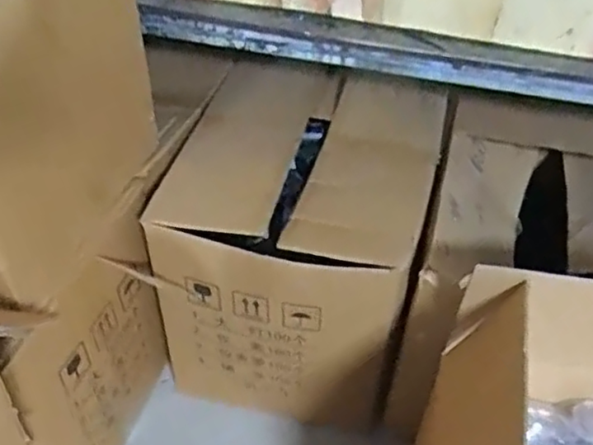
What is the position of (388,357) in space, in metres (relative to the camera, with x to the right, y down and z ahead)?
(0.159, 0.235, 1.096)

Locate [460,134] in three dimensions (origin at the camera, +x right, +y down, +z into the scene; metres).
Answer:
(0.319, -0.171, 1.237)

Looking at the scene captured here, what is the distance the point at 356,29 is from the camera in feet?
3.550

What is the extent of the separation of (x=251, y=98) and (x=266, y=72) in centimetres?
9.0

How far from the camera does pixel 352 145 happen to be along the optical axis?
1224 millimetres

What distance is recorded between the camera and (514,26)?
39.68 inches

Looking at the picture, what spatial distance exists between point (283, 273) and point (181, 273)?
0.189m

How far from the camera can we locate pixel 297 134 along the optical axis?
1208 mm

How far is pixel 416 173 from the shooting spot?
46.57 inches

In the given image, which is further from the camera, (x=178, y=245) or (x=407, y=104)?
(x=407, y=104)

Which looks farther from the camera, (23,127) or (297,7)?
(297,7)

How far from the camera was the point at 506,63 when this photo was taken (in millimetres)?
1032

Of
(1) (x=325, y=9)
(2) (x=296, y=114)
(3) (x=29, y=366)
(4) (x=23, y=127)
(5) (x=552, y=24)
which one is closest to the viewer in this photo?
(4) (x=23, y=127)

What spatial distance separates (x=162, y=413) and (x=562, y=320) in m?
0.798

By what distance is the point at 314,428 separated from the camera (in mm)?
1212

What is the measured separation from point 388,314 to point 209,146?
45.8 centimetres

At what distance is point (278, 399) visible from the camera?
121.9 cm

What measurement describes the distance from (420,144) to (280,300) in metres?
0.427

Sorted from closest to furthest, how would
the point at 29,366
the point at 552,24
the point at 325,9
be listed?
1. the point at 29,366
2. the point at 552,24
3. the point at 325,9

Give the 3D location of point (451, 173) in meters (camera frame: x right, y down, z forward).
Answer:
(0.287, -0.090, 1.176)

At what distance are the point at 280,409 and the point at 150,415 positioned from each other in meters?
0.266

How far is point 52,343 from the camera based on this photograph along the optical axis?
91.2 centimetres

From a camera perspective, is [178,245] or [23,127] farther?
[178,245]
